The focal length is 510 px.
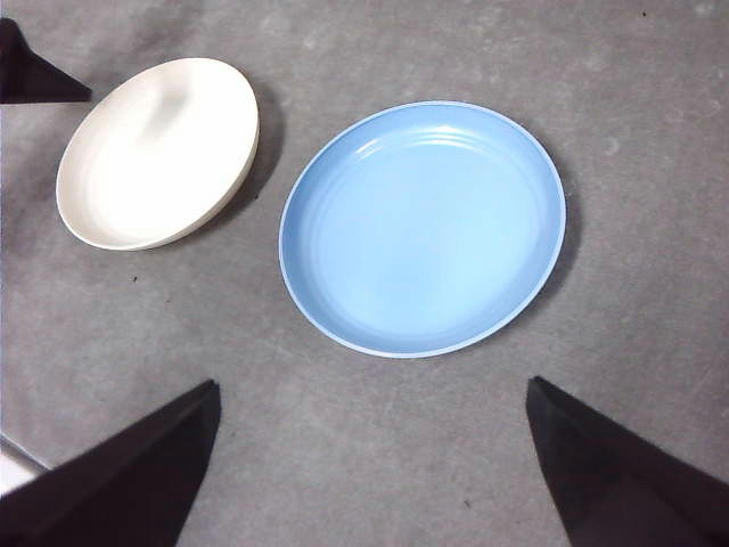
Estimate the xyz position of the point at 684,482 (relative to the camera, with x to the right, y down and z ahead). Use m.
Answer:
(0.046, 0.031, 0.077)

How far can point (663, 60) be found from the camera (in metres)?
0.38

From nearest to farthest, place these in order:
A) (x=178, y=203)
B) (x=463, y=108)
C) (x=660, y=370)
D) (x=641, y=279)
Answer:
1. (x=660, y=370)
2. (x=641, y=279)
3. (x=463, y=108)
4. (x=178, y=203)

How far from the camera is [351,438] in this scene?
0.33 metres

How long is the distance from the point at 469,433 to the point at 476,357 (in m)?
0.05

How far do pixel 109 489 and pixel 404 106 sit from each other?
360 millimetres

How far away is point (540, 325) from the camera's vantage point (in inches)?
12.96

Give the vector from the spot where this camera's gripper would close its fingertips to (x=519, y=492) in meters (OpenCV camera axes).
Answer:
(0.082, 0.096, 0.171)

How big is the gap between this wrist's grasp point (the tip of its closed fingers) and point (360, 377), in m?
0.23

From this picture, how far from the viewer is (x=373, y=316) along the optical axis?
35.4 cm

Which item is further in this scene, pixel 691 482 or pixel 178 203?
pixel 178 203

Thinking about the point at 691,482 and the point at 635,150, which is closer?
the point at 691,482

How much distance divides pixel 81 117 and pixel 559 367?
20.77 inches

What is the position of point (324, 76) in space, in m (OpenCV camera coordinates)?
(-0.045, -0.178, 0.471)

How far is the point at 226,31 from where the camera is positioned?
0.54 metres

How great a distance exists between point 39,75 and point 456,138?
35.7cm

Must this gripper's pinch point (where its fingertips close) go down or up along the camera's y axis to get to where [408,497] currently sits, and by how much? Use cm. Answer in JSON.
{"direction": "down", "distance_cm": 10.5}

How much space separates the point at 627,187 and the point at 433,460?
0.731 ft

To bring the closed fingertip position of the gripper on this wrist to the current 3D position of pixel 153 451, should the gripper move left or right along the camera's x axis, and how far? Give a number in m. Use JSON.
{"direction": "left", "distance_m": 0.040}

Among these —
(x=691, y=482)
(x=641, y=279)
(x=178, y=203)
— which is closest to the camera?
(x=691, y=482)

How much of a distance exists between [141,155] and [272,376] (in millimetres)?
262

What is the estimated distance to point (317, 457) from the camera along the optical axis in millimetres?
333

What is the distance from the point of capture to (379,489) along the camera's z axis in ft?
1.03

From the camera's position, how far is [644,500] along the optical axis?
0.256 ft

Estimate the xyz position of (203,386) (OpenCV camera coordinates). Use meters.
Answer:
(-0.039, 0.026, 0.117)

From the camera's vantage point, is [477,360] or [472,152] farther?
[472,152]

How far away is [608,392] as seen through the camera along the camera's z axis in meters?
0.30
